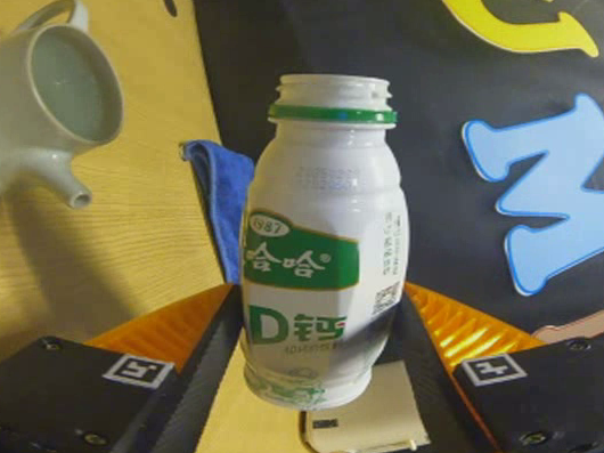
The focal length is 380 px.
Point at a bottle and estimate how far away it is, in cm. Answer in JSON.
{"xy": [324, 229], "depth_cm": 10.7}
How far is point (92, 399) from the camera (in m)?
0.060
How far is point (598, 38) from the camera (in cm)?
54.9
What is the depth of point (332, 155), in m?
0.109
